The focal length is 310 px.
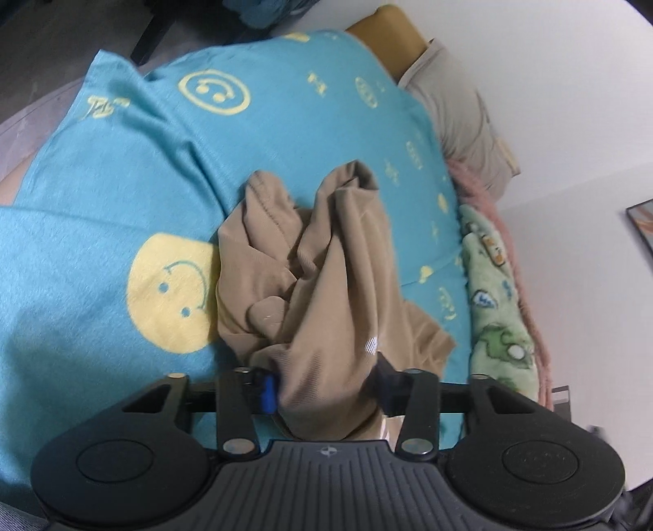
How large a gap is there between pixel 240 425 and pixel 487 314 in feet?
2.41

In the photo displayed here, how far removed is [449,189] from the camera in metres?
0.92

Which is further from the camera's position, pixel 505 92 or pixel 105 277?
pixel 505 92

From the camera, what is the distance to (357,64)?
1.897ft

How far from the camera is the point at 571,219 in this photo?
102.0cm

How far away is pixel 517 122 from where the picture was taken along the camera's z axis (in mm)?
987

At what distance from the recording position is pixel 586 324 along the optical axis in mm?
749

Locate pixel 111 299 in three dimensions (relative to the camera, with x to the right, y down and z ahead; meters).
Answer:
(-0.111, 0.008, 0.125)

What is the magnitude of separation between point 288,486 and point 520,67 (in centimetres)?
141.6

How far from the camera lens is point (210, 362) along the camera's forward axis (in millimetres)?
161

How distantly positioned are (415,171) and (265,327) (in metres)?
0.60

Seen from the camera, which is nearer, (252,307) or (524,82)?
(252,307)

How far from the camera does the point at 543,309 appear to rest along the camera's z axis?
2.997 feet

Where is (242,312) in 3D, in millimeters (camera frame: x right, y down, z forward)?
(-46, 15, 156)

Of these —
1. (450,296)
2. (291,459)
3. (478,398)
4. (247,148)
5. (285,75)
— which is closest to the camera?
(291,459)

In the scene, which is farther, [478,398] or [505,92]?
[505,92]

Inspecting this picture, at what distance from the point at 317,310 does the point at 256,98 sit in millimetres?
250

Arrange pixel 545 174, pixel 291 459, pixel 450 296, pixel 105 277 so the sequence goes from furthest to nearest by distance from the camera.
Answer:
1. pixel 545 174
2. pixel 450 296
3. pixel 105 277
4. pixel 291 459

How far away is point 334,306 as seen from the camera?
0.487 ft

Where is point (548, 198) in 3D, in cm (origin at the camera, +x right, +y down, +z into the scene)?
(109.7, -42.9, 118.3)

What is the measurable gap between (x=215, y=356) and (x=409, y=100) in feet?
3.03

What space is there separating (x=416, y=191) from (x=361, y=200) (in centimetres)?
45.4

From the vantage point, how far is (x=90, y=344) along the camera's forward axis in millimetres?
111
